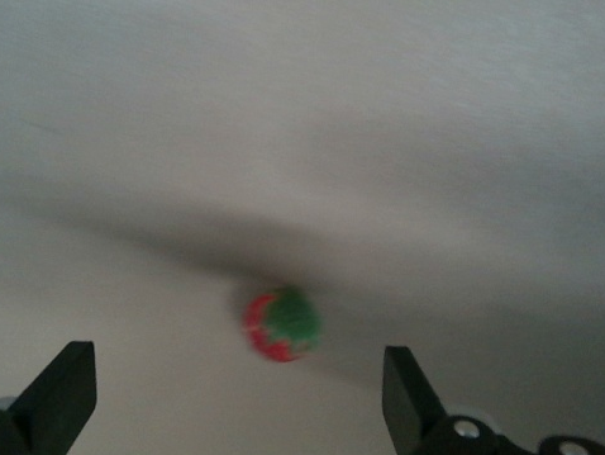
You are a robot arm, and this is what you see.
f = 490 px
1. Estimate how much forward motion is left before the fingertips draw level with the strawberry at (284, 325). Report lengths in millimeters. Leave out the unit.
42
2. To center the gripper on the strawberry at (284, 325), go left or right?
right
